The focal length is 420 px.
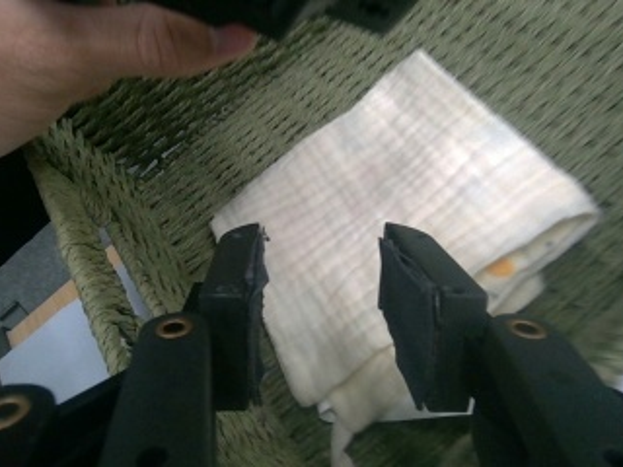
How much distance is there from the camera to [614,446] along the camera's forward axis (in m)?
0.05

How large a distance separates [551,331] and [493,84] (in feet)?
0.74

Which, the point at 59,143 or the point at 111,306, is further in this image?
the point at 59,143

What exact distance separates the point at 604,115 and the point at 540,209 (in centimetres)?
9.2

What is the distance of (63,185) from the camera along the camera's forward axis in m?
0.16

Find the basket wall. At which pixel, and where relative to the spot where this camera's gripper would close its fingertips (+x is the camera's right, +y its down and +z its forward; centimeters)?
(115, 125), offset (-12.5, -7.5, 14.6)

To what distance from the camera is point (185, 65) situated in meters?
0.12

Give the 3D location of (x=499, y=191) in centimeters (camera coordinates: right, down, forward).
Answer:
(8.2, -1.8, 19.1)

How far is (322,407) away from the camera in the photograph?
18.6 cm

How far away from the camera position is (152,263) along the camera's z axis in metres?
0.20

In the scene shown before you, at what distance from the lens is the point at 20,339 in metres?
0.28

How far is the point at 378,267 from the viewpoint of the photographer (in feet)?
0.66

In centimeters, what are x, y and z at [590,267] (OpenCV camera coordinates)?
(12.5, 1.5, 19.7)

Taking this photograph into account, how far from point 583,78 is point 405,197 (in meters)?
0.13

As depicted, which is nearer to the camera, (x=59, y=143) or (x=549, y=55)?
(x=59, y=143)

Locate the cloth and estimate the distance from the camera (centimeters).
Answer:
[409, 166], 21.8 centimeters

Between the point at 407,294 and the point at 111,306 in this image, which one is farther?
the point at 111,306

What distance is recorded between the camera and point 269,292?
0.703 ft

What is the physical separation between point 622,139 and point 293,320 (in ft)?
0.62
